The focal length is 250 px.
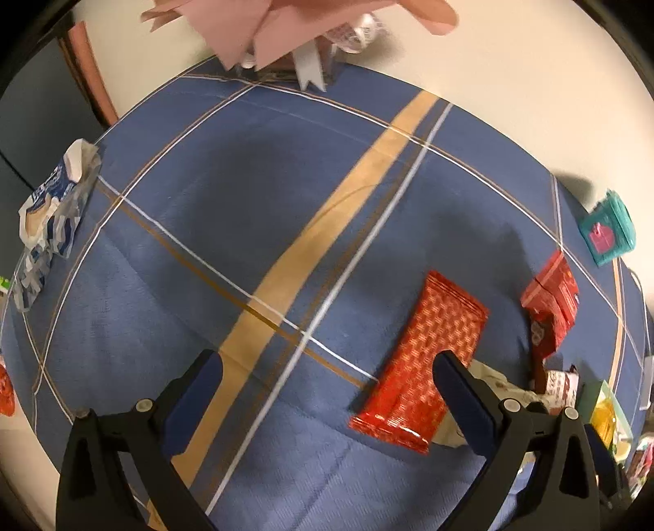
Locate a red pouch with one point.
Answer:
(552, 302)

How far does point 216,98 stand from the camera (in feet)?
0.800

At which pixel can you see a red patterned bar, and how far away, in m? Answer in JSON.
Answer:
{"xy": [425, 364], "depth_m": 0.147}

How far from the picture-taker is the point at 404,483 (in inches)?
4.98

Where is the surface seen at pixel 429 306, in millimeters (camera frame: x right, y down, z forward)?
(71, 18, 162)

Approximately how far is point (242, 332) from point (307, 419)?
0.070 metres

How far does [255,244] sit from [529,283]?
0.800 feet

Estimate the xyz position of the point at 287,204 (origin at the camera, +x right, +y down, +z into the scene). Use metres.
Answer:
(-0.030, -0.060, 0.190)

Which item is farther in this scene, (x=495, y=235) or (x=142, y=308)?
(x=495, y=235)

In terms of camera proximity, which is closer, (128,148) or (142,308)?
(142,308)

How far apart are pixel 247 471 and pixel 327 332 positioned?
112mm

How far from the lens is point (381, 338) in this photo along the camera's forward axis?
160mm

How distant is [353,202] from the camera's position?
7.61 inches

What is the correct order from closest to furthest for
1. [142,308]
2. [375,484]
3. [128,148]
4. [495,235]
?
[375,484]
[142,308]
[495,235]
[128,148]

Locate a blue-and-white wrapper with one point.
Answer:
(53, 213)

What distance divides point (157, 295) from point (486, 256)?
26.9 cm

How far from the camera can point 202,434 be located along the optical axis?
131 millimetres

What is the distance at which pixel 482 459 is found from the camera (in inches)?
5.14

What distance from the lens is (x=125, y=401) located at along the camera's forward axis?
13.0 cm

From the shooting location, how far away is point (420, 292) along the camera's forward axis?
0.563ft
